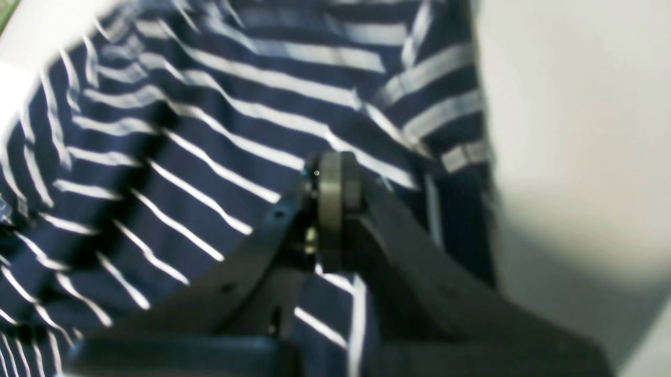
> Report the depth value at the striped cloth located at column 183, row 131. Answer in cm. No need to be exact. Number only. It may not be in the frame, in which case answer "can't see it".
23
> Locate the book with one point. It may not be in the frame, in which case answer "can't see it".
can't see it
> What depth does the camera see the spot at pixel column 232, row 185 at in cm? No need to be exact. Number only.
20
